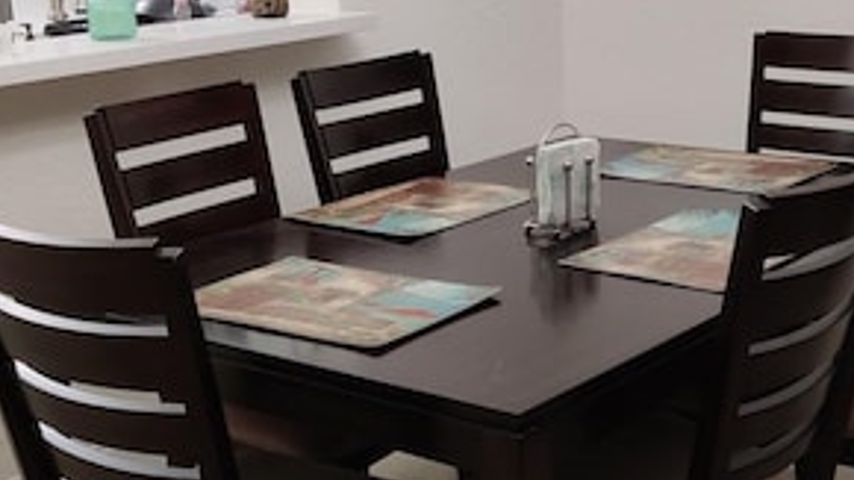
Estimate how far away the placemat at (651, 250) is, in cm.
219.1
